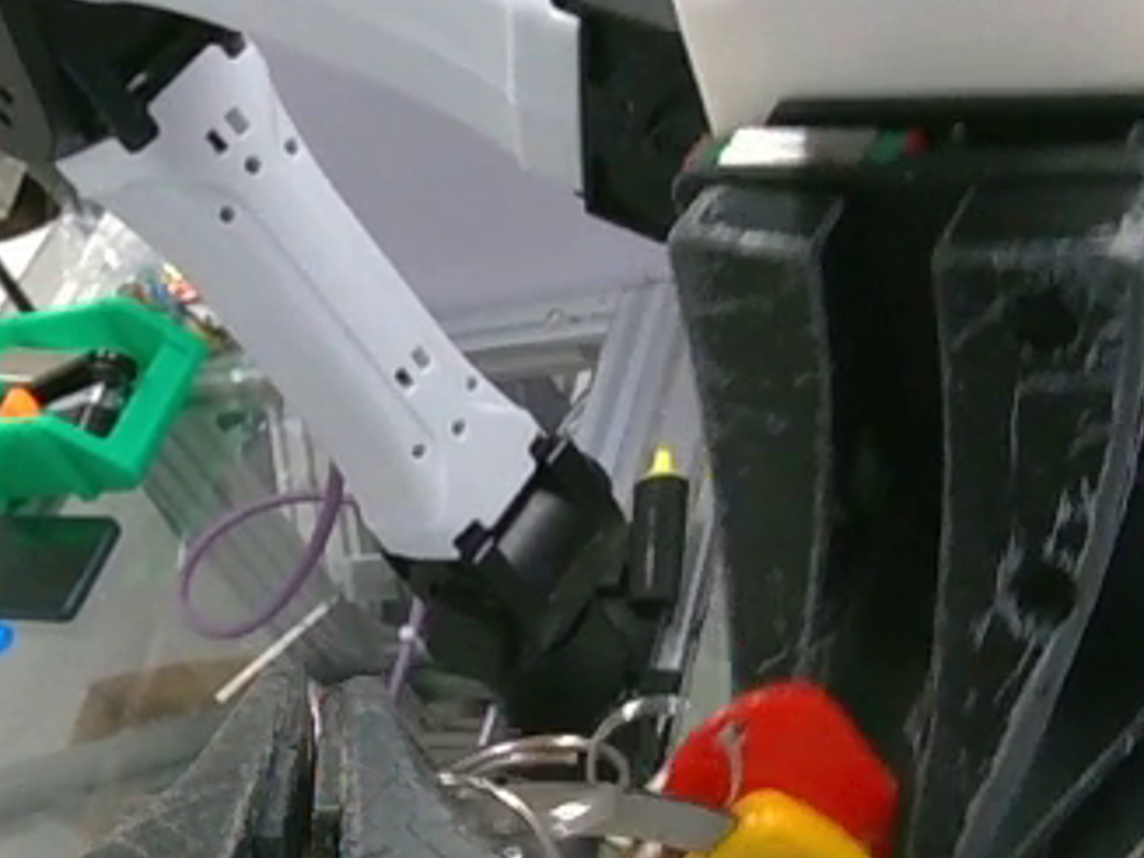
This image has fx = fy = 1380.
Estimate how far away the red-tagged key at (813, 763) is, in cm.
17.3
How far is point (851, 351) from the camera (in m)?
0.17
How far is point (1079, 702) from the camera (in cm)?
18.1
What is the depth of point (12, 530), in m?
0.94
